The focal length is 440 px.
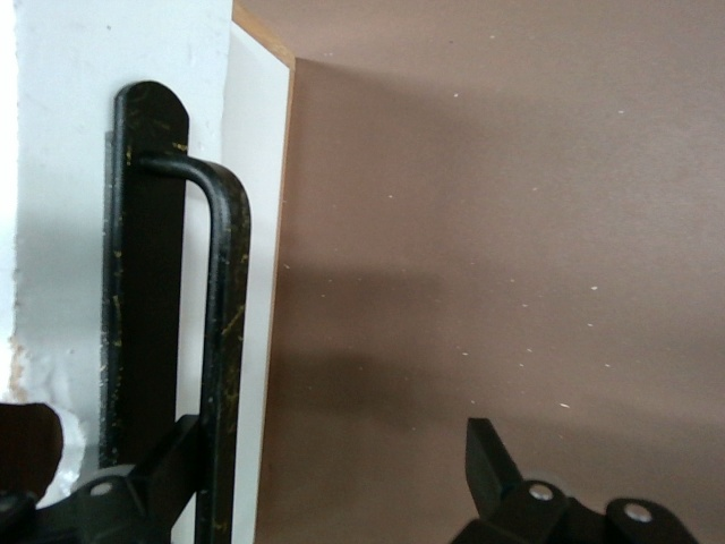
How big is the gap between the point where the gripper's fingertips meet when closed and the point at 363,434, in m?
0.13

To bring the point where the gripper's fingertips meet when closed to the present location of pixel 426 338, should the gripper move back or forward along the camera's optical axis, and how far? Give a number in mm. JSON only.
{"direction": "forward", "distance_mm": 110}

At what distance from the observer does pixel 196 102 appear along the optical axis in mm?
158

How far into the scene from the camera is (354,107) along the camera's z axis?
0.27 meters

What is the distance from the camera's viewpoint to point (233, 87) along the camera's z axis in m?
0.22

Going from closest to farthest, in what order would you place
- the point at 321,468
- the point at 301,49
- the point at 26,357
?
the point at 26,357 < the point at 301,49 < the point at 321,468

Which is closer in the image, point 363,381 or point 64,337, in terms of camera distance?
point 64,337

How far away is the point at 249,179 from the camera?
25.1cm

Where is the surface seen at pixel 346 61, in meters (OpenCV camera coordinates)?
(-0.012, -0.134, 0.273)

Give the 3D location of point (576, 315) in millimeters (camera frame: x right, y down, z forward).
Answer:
(120, 22, 249)

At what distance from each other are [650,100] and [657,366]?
14.3cm

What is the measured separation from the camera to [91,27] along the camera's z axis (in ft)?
0.40

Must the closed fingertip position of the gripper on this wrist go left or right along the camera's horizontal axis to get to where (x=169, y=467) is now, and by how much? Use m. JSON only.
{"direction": "left", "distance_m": 0.045}

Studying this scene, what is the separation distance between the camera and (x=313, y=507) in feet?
1.00

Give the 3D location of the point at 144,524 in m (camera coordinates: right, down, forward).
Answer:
(-0.045, 0.050, 0.088)

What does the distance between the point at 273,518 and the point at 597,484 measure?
0.22 metres

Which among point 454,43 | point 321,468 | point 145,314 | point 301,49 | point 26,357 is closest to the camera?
point 26,357

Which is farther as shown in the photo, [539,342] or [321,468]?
[321,468]

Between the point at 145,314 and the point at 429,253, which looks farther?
the point at 429,253

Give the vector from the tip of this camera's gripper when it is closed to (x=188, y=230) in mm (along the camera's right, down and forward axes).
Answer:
(-57, -80, 2)

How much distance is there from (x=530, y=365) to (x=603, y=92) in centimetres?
15.7

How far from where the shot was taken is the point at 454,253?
26.5cm

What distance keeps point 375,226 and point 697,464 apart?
0.734 ft

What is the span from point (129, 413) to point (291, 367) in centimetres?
16.4

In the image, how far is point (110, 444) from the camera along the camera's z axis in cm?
13.7

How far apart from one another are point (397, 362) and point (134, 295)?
0.580ft

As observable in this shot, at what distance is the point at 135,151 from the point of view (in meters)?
0.13
